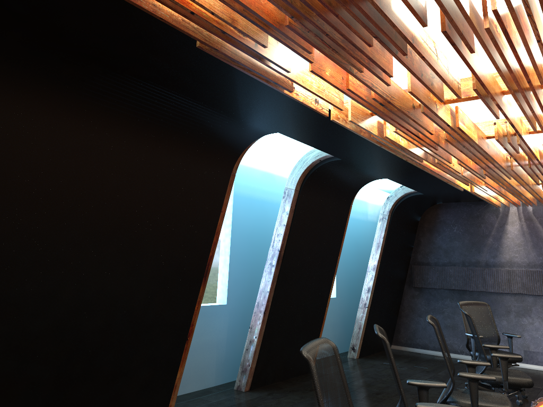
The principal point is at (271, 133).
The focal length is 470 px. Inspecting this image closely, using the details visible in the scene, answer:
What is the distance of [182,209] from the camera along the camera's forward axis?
4.85m

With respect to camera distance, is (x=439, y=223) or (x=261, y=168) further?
(x=439, y=223)

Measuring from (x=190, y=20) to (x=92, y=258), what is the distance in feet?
8.50

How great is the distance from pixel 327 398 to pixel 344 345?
7.60 m

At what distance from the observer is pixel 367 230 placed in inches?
428

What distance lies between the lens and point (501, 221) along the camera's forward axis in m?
9.30

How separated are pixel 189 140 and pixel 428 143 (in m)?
2.46

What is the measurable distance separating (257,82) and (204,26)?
1161 mm

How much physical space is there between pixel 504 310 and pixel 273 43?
8359 mm

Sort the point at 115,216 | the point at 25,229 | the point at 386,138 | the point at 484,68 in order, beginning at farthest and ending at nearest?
the point at 386,138 → the point at 115,216 → the point at 25,229 → the point at 484,68

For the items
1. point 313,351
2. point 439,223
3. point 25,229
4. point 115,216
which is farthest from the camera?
point 439,223

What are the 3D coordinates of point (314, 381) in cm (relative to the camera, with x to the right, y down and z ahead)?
(22, 126, 235)

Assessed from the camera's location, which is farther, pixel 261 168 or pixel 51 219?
pixel 261 168

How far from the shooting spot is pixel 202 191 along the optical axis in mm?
5044

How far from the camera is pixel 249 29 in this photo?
8.94 feet

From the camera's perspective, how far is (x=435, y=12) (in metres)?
3.59

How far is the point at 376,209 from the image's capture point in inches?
451

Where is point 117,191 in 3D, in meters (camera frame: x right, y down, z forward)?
(-1.40, 0.53, 4.23)

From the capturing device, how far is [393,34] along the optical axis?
268 cm

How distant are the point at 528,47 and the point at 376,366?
22.9ft

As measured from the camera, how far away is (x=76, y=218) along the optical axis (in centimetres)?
395

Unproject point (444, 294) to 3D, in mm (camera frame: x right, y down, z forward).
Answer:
(3563, 3328, 9599)

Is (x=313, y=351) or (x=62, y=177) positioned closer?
(x=313, y=351)
